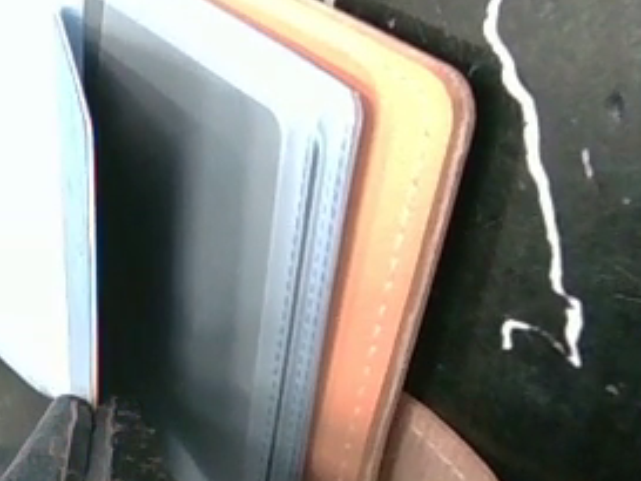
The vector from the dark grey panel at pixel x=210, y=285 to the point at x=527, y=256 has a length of 2.2 inches.
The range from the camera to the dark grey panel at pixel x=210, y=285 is 5.9 inches.
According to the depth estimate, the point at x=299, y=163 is 4.9 inches from the camera.
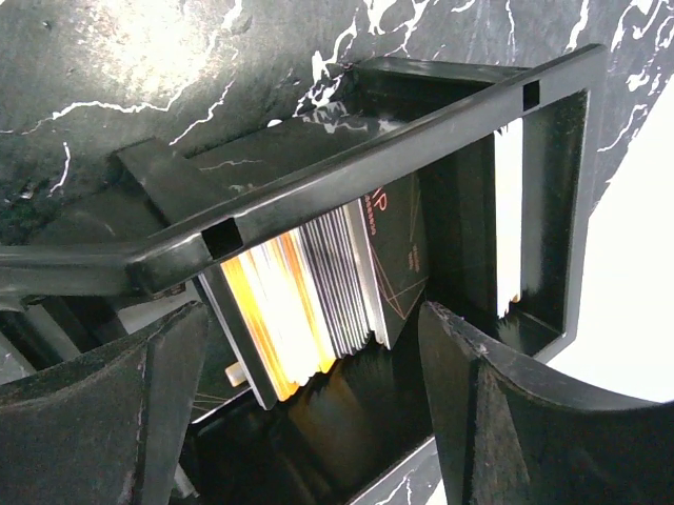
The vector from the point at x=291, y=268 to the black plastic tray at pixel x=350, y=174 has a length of 2.6 inches.
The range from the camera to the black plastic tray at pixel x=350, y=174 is 3.9 inches.
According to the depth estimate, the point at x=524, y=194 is 6.7 inches from the camera.
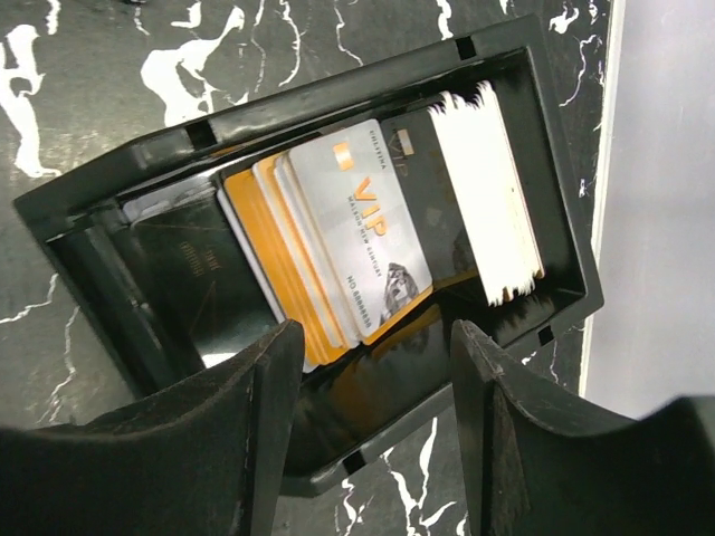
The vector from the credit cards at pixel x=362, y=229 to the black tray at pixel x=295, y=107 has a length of 3.2 inches.
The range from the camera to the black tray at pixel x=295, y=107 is 5.5 inches.
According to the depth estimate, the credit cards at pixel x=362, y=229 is 8.4 inches from the camera.
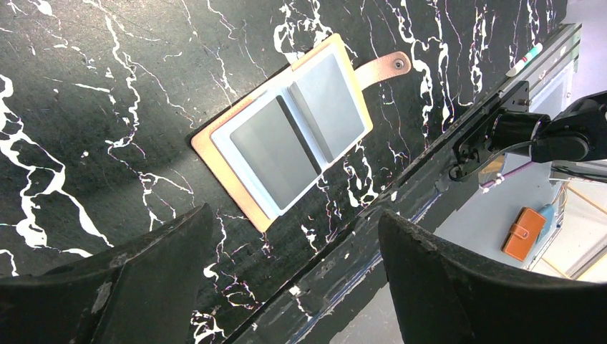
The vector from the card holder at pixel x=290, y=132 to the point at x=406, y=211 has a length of 9.0 inches.
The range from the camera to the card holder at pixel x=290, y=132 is 10.2 inches.
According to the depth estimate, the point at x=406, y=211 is 16.1 inches from the camera.
